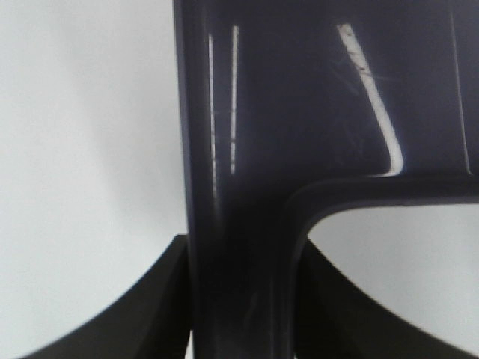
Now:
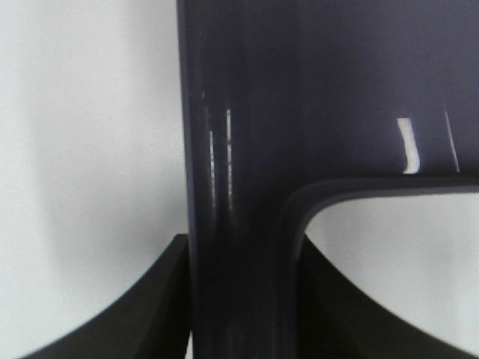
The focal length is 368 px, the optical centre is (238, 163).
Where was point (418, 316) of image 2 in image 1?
[473, 274]
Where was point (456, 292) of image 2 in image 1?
out of view
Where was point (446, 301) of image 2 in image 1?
out of view
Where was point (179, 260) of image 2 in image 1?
on the gripper
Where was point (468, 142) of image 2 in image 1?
out of view
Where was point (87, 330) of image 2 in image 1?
on the gripper
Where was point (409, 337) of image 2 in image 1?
on the gripper
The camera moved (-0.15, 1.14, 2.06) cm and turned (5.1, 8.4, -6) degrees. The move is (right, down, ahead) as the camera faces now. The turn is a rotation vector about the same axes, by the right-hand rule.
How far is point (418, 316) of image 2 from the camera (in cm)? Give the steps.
In image 1: (473, 274)
Lens distortion: small
Without the rotation = (473, 274) rotated by (-5.1, -8.4, 6) degrees = (396, 321)
Shift in x = 396 - 418 = -22 px
Pixels from centre = 396 - 238 = 158 px
Depth = (focal length * move right - pixels from centre * move ahead) / shift = (368 * (-0.15) - 158 * 2.06) / (-22) = (-55.2 - 325.48) / (-22) = -380.68 / (-22) = 17.3 cm
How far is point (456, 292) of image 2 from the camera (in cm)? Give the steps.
In image 1: out of view, so can't triangulate
Depth by eye ~ 16.9 cm
